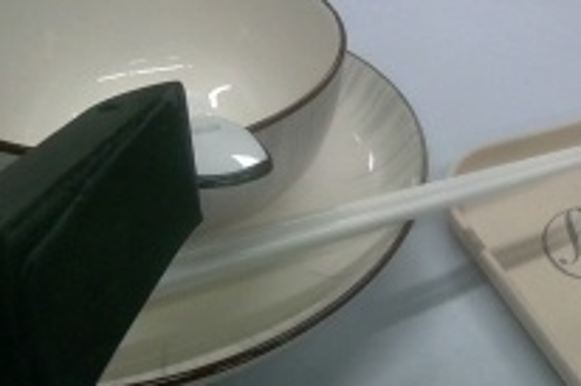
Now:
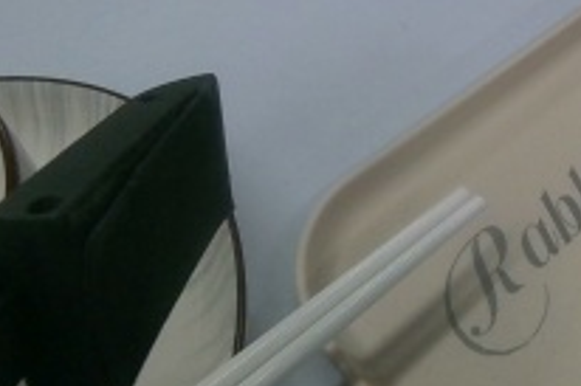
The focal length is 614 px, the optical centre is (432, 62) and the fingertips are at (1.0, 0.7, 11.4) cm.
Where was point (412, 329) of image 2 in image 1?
[517, 247]
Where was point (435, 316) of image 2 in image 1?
[534, 245]
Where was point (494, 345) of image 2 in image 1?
[576, 272]
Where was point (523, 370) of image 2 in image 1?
out of view
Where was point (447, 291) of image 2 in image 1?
[544, 234]
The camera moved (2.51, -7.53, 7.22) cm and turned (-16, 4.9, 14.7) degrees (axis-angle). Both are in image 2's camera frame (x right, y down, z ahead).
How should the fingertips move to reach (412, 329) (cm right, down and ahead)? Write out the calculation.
Same point in image 1: (517, 247)
Lens distortion: small
With the camera's turn undone = (517, 247) rotated by (16, -4.9, -14.7) degrees = (483, 52)
Shift in y = 52 − 329 = -277 px
Pixels from centre = 52 − 62 = -10 px
Depth = (focal length × move down − pixels from centre × move ahead) / shift = (614 × (-7.53) − (-10) × 7.22) / (-277) = (-4623.42 − (-72.2)) / (-277) = -4551.22 / (-277) = 16.4 cm
Right of the camera = (x − centre x) × depth / focal length = (412 − 432) × 16.4 / 614 = -0.5 cm
Down from the camera = (y − centre y) × depth / focal length = (329 − 62) × 16.4 / 614 = 7.1 cm
From the fingertips = (right, down, depth) − fingertips = (-0.5, 7.1, 16.4) − (1.0, 0.7, 11.4) = (-1.5, 6.4, 5.0) cm
Between the fingers? no
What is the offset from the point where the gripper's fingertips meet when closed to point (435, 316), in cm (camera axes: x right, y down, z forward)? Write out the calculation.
Same point in image 1: (534, 245)
Lens distortion: small
With the camera's turn undone = (534, 245) rotated by (16, -4.9, -14.7) degrees = (498, 46)
Shift in y = 46 − 316 = -270 px
Pixels from centre = 46 − 62 = -16 px
Depth = (focal length × move down − pixels from centre × move ahead) / shift = (614 × (-7.53) − (-16) × 7.22) / (-270) = (-4623.42 − (-115.52)) / (-270) = -4507.9 / (-270) = 16.7 cm
Right of the camera = (x − centre x) × depth / focal length = (435 − 432) × 16.7 / 614 = 0.1 cm
Down from the camera = (y − centre y) × depth / focal length = (316 − 62) × 16.7 / 614 = 6.9 cm
From the fingertips = (right, down, depth) − fingertips = (0.1, 6.9, 16.7) − (1.0, 0.7, 11.4) = (-0.9, 6.2, 5.3) cm
Between the fingers? no
